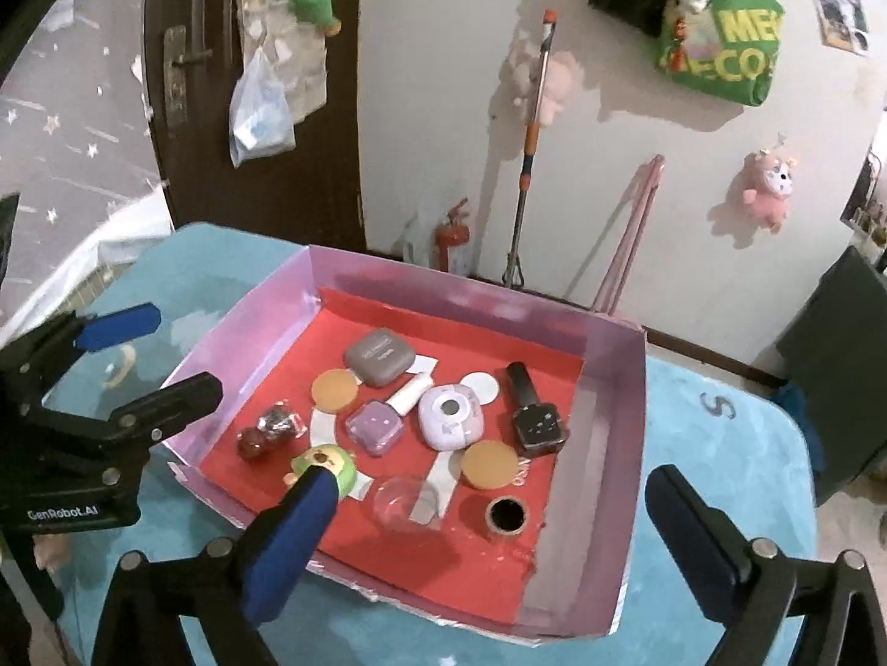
Prompt: Suppose the image is mirrored across its vertical midline. Is the dark red bauble then right or left of centre?
Response: right

Prompt: Stitching this image onto the left end of a panorama, would the dark red bauble sit nearer the stitch line than the far edge?
Response: no

Prompt: If you covered the half of the photo that doesn't show the part of the pink-walled box located at (603, 426), which half would stay visible, left or right?
Response: right

Prompt: If held right in front of the wrist camera, which would block more of the view, the grey eyeshadow case located at (380, 357) or the gold-rimmed tube?
Response: the grey eyeshadow case

Prompt: If you nudge a selection box from the purple nail polish bottle located at (377, 426) to the black nail polish bottle located at (534, 411) on this image using arrow keys, do you press left or right?
Response: right

Prompt: Bucketing x into two bins where bin 0 is the right half, which does the part of the pink-walled box located at (603, 426) fall in, column 1 or column 0?
Response: column 0

